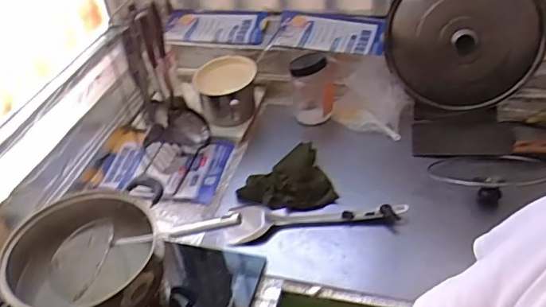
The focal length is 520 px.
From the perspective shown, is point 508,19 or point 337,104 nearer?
point 508,19

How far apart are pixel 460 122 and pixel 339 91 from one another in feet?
0.946

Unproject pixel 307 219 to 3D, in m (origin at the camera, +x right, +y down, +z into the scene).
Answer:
(0.066, 0.127, 1.001)

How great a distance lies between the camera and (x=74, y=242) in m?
0.795

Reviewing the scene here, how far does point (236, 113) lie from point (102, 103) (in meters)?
0.342

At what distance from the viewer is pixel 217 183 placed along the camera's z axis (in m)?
1.122

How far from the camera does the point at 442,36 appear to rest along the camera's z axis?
1.114m

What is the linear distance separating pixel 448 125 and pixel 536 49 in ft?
0.785

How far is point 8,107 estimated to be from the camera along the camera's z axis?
108.1cm

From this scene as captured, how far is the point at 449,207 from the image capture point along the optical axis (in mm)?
981

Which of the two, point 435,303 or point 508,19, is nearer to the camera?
point 435,303

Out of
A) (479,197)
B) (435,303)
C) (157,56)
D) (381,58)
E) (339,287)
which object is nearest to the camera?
(435,303)

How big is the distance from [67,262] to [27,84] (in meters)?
0.513

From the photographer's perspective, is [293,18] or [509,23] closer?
[509,23]

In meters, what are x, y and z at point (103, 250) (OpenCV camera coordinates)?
(-0.260, 0.149, 0.804)

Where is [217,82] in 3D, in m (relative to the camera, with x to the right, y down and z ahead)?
(-0.135, -0.174, 1.278)

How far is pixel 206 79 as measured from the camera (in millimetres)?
1262

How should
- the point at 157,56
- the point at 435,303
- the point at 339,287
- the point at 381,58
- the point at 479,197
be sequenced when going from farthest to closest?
the point at 381,58 → the point at 157,56 → the point at 479,197 → the point at 339,287 → the point at 435,303

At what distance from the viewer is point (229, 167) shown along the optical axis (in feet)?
3.776

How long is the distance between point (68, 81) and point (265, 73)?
0.467m

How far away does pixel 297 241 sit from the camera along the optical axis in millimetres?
971

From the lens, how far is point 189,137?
3.553 ft

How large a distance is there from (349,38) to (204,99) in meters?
0.373
